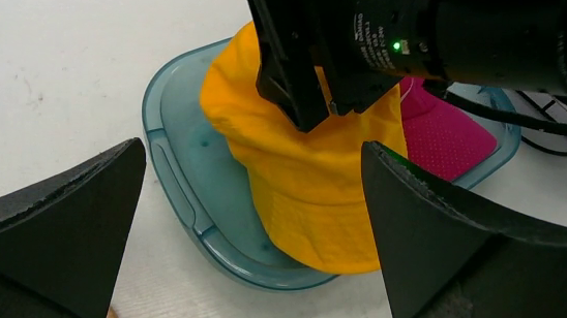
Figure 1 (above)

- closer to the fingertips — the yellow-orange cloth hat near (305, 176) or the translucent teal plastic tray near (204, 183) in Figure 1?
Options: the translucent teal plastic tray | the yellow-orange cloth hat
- the yellow-orange cloth hat
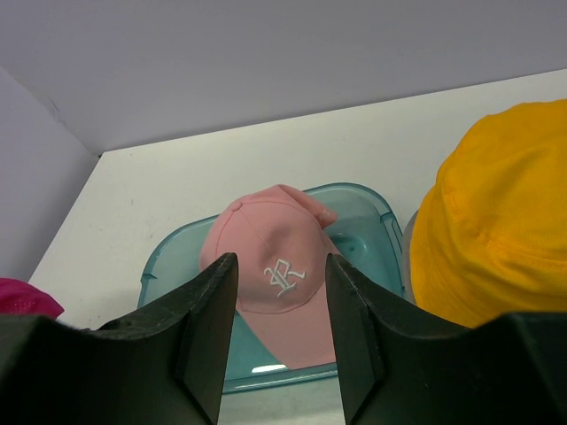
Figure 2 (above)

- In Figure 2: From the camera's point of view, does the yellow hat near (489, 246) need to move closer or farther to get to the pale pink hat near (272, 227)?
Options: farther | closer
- farther
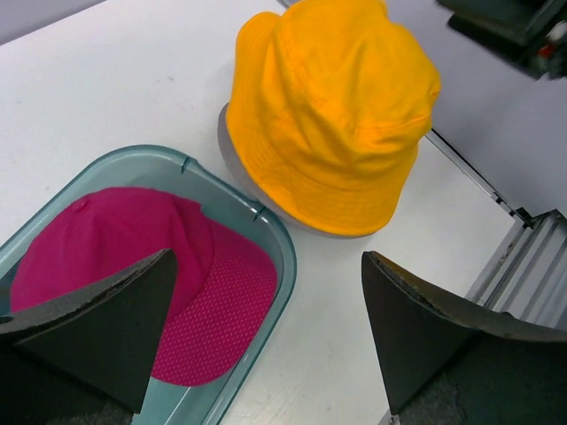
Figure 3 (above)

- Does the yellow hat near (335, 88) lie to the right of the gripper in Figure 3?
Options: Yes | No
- Yes
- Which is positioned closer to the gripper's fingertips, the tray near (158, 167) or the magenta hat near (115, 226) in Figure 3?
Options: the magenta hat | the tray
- the magenta hat
